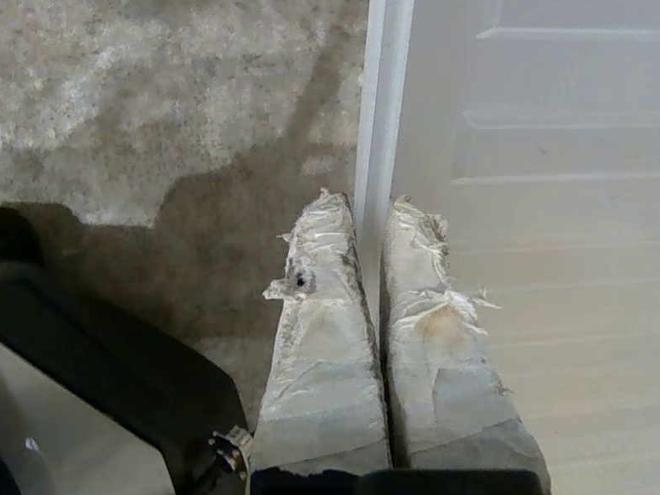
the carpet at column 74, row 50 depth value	49.1 cm.
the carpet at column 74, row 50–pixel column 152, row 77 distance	7.6 cm.
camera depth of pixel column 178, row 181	52.3 cm.
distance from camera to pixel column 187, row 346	57.1 cm.
